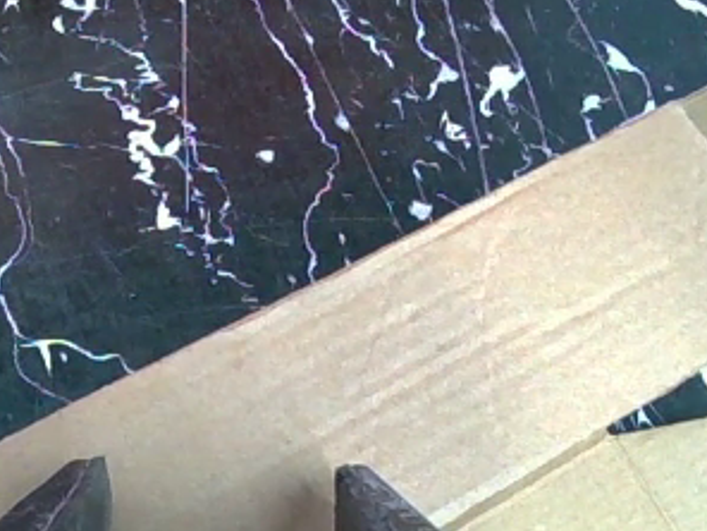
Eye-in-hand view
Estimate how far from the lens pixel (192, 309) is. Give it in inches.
10.1 in
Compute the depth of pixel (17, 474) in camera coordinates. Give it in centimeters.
14.4 cm
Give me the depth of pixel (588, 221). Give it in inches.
7.4 in
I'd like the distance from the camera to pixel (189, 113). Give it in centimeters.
28.1 cm
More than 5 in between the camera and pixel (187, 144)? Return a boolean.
True
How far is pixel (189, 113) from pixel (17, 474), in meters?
0.158 m
